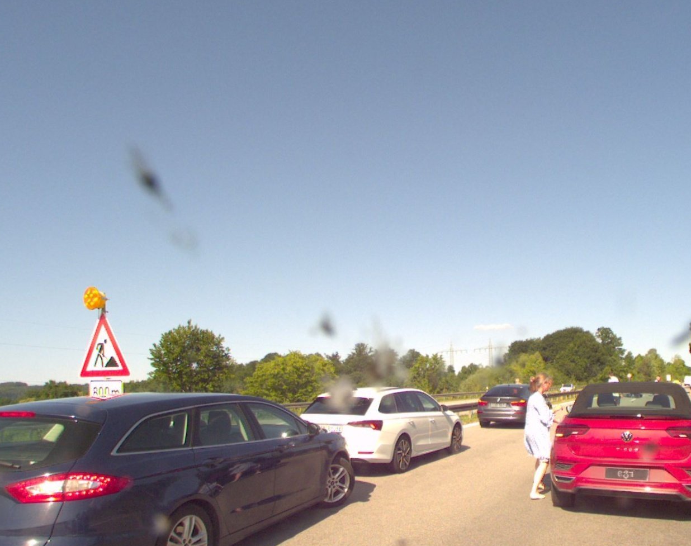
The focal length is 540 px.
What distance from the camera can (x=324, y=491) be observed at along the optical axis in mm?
6108

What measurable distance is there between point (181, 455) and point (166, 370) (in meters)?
38.0

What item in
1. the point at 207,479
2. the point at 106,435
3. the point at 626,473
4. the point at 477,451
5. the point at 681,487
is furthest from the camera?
the point at 477,451

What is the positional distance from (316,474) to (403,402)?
3940 millimetres

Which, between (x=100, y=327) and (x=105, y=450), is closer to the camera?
(x=105, y=450)

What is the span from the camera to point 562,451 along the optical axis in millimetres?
5894

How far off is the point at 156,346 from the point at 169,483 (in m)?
36.8

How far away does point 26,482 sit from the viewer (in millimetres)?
3461

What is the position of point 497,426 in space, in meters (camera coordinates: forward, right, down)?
(17.47, 5.21, 5.13)

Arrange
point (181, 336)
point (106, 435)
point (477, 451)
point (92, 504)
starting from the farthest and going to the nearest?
1. point (181, 336)
2. point (477, 451)
3. point (106, 435)
4. point (92, 504)

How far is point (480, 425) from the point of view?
17.2 meters

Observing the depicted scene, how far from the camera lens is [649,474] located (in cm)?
508

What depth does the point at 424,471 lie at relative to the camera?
8.78 meters

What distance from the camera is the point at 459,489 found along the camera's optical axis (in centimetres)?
714

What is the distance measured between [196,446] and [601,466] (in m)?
4.14

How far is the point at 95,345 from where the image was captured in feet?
30.0

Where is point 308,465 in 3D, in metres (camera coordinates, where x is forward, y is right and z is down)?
(5.80, -0.39, 2.09)

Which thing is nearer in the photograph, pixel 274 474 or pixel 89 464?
pixel 89 464

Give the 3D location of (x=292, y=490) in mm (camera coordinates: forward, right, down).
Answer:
(5334, -534, 2186)

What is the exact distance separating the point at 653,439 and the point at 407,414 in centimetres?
476

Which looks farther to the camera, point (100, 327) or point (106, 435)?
point (100, 327)

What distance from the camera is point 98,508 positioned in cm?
346

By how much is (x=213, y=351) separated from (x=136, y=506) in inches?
1502
